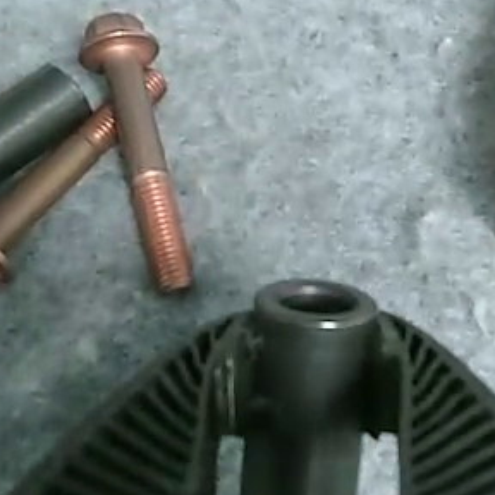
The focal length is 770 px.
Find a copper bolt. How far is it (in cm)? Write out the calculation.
Location: (117, 45)
Opposite edges: (106, 13), (192, 273)
Size in the image = sqrt((192 - 106)^2 + (273 - 13)^2) = 274 px
Physical size: about 7.1 cm
Depth = focal length * physical size / size in the image = 770 * 7.1 / 274 = 20.0 cm
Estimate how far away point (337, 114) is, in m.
0.215
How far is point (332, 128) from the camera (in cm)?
21.2
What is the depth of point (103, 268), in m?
0.187
